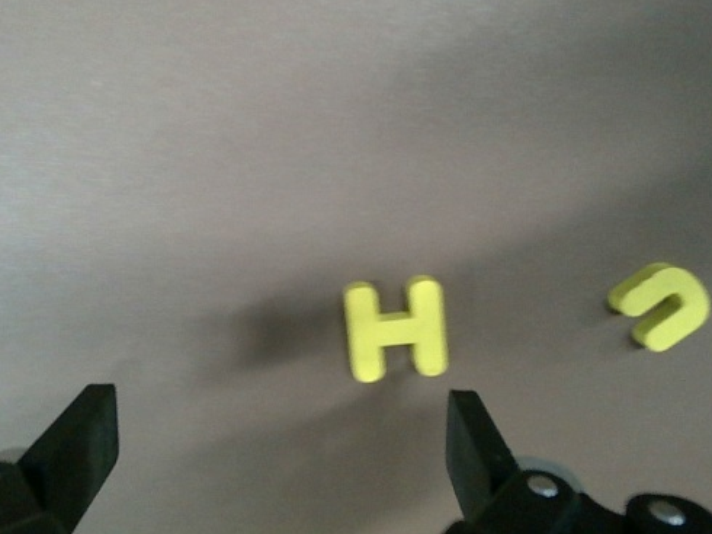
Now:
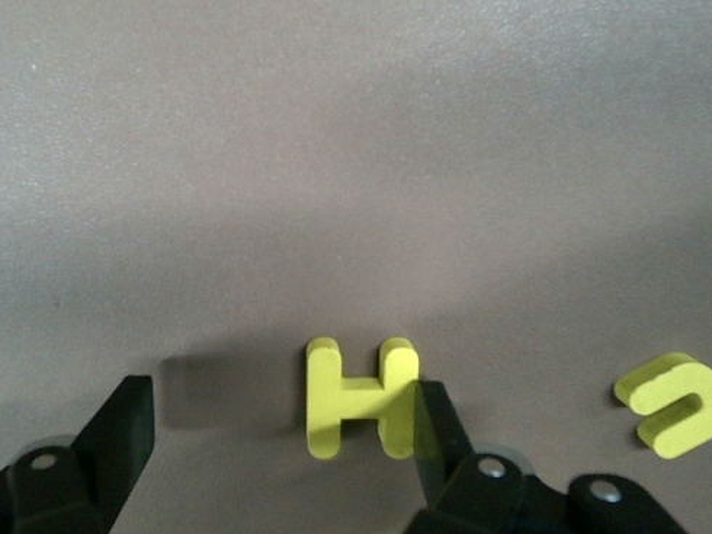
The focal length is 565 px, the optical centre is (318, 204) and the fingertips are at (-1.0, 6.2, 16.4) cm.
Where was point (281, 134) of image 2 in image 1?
[305, 115]
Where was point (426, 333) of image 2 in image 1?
[448, 269]
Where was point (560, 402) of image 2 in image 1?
[563, 315]
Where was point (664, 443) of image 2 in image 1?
[655, 338]
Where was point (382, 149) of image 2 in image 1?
[392, 118]
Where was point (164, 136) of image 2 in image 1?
[209, 127]
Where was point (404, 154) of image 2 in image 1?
[410, 121]
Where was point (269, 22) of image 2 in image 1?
[284, 23]
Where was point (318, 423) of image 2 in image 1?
[359, 352]
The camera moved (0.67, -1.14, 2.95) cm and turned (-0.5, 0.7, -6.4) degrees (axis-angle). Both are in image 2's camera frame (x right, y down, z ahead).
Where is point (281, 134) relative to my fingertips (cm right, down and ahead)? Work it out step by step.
Same point in image 1: (305, 115)
Lens distortion: small
Without the rotation = (305, 115) rotated by (0.5, -0.7, 6.4) degrees = (308, 109)
Disparity in x = 308 − 281 = 27 px
Pixels from centre = 308 − 318 = -10 px
Depth = (focal length × move right − pixels from centre × move ahead) ÷ disparity = (565 × 0.67 − (-10) × 2.95) ÷ 27 = (378.55 − (-29.5)) ÷ 27 = 408.05 ÷ 27 = 15.1 cm
Right of the camera = (x − centre x) × depth ÷ focal length = (281 − 318) × 15.1 ÷ 565 = -1.0 cm
Down from the camera = (y − centre y) × depth ÷ focal length = (134 − 204) × 15.1 ÷ 565 = -1.9 cm
From the fingertips = (right, down, depth) − fingertips = (-1.0, -1.9, 15.1) − (-1.0, 6.2, 16.4) = (0.0, -8.1, -1.3) cm
Between the fingers? no
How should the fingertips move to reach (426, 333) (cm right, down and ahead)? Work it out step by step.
Same point in image 1: (448, 269)
Lens distortion: small
Without the rotation = (448, 269) rotated by (0.5, -0.7, 6.4) degrees = (433, 277)
Disparity in y = 277 − 333 = -56 px
Pixels from centre = 277 − 204 = 73 px
Depth = (focal length × move down − pixels from centre × move ahead) ÷ disparity = (565 × (-1.14) − 73 × 2.95) ÷ (-56) = (-644.1 − 215.35) ÷ (-56) = -859.45 ÷ (-56) = 15.3 cm
Right of the camera = (x − centre x) × depth ÷ focal length = (426 − 318) × 15.3 ÷ 565 = 2.9 cm
Down from the camera = (y − centre y) × depth ÷ focal length = (333 − 204) × 15.3 ÷ 565 = 3.5 cm
From the fingertips = (right, down, depth) − fingertips = (2.9, 3.5, 15.3) − (-1.0, 6.2, 16.4) = (3.9, -2.7, -1.1) cm
Between the fingers? no
